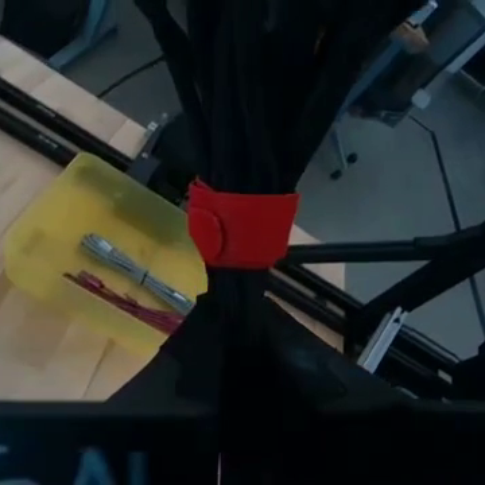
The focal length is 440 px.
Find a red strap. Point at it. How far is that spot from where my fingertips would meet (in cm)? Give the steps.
Where the fingertips would meet: pixel (240, 323), depth ~ 11.0 cm
Red strap: pixel (243, 225), depth ~ 8.7 cm
Ahead = object depth - fingertip depth = 8.7 - 11.0 = -2.3 cm
Right of the fingertips ~ -0.1 cm
Down from the fingertips ~ -2.3 cm
Total distance = sqrt(ahead**2 + right**2 + down**2) = sqrt((-2.3)**2 + (-0.1)**2 + (-2.3)**2) = 3.3 cm
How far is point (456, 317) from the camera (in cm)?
264.9
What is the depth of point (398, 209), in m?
3.094
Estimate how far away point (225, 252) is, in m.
0.088
